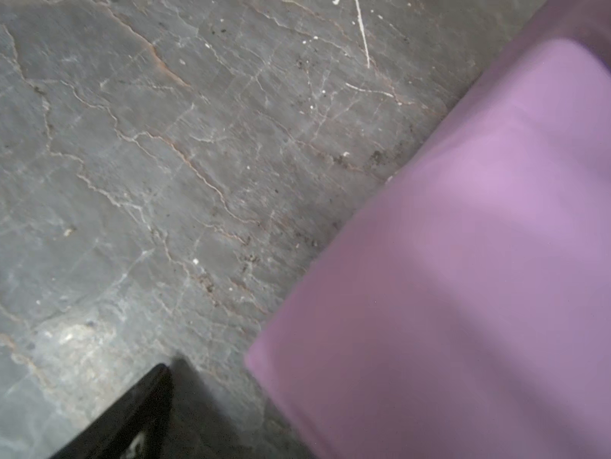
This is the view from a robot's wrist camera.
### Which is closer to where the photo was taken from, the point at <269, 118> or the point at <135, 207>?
I'd say the point at <135, 207>.

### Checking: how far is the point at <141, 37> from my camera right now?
Roughly 0.14 m.

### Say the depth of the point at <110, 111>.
Estimated at 0.12 m.

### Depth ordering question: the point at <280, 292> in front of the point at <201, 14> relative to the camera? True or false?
true

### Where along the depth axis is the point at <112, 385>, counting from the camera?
It's 0.09 m away.

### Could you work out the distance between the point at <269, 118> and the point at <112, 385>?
Somewhere around 0.13 m.

